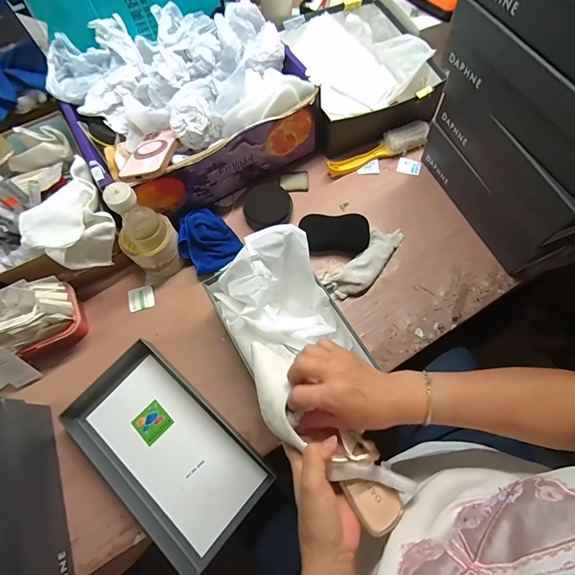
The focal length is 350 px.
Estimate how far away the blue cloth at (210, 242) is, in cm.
63.4
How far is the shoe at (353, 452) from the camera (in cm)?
37.3
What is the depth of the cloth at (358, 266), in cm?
61.9
